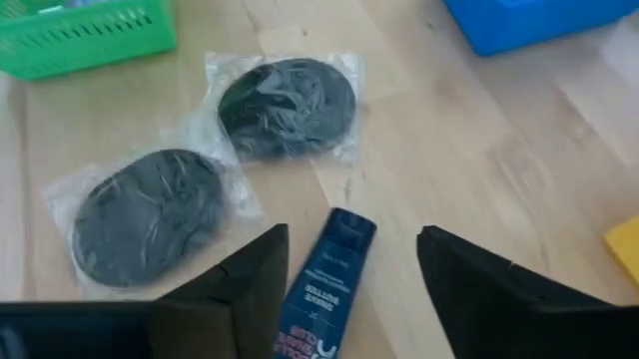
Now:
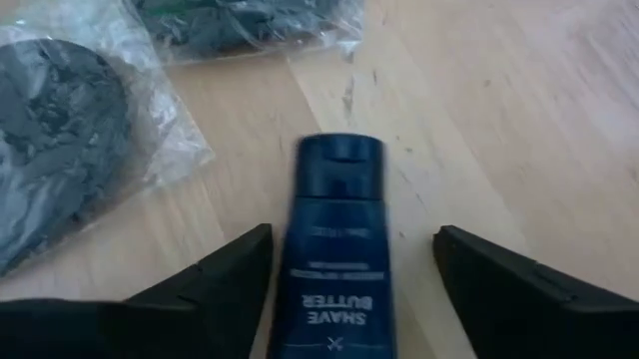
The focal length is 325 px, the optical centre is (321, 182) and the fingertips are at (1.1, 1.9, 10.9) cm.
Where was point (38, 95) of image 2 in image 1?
[174, 181]
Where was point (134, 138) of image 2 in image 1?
[224, 208]
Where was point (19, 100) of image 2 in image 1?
[165, 184]
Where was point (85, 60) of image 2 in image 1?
[199, 162]
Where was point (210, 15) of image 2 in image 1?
[270, 138]
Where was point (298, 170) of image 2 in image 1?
[327, 222]
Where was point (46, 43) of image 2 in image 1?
[179, 151]
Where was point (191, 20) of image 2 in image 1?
[258, 141]
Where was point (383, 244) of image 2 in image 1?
[355, 275]
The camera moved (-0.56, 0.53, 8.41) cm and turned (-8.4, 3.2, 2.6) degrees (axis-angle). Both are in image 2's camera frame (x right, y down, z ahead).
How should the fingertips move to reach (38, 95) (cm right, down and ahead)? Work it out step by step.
Same point in image 1: (174, 181)
Lens distortion: small
With the camera's turn undone = (174, 181) rotated by (8.4, -3.2, -2.6) degrees = (149, 140)
Shift in x = 149 - 38 = 111 px
Pixels from centre = 149 - 321 = -172 px
Depth = (focal length * move right - pixels from centre * move ahead) / shift = (325 * (-0.56) - (-172) * 8.41) / 111 = (-182 - (-1446.52)) / 111 = 1264.52 / 111 = 11.4 cm
Right of the camera = (x - centre x) * depth / focal length = (38 - 321) * 11.4 / 325 = -9.9 cm
Down from the camera = (y - centre y) * depth / focal length = (95 - 182) * 11.4 / 325 = -3.1 cm
Offset = (right, down, depth) - fingertips = (-9.9, -3.1, 11.4) - (1.1, 1.9, 10.9) = (-11.0, -5.0, 0.5) cm
Is that point where the fingertips would close? no
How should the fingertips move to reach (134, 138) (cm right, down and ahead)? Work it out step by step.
Same point in image 1: (224, 208)
Lens distortion: small
With the camera's turn undone = (224, 208) rotated by (8.4, -3.2, -2.6) degrees = (204, 165)
Shift in x = 204 - 134 = 70 px
Pixels from centre = 204 - 321 = -117 px
Depth = (focal length * move right - pixels from centre * move ahead) / shift = (325 * (-0.56) - (-117) * 8.41) / 70 = (-182 - (-983.97)) / 70 = 801.97 / 70 = 11.5 cm
Right of the camera = (x - centre x) * depth / focal length = (134 - 321) * 11.5 / 325 = -6.6 cm
Down from the camera = (y - centre y) * depth / focal length = (138 - 182) * 11.5 / 325 = -1.6 cm
Offset = (right, down, depth) - fingertips = (-6.6, -1.6, 11.5) - (1.1, 1.9, 10.9) = (-7.7, -3.5, 0.6) cm
Is that point where the fingertips would close? no
